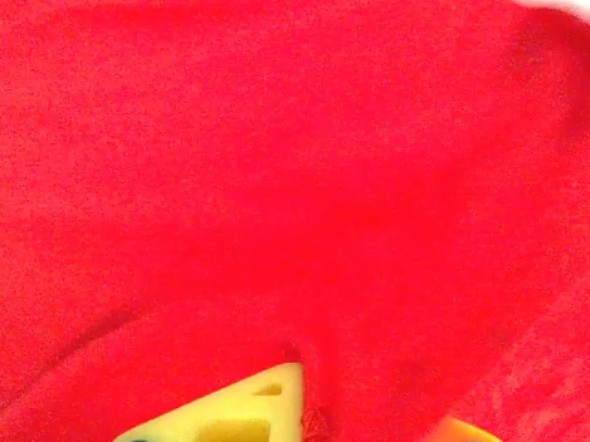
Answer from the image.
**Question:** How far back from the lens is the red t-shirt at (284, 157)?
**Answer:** around 26.8 cm

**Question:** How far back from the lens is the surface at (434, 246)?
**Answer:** around 23.9 cm

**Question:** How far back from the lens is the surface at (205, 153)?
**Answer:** around 28.0 cm

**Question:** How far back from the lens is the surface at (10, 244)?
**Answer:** around 27.6 cm

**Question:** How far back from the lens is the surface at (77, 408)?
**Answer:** around 23.0 cm

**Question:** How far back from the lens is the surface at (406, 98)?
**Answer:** around 27.4 cm

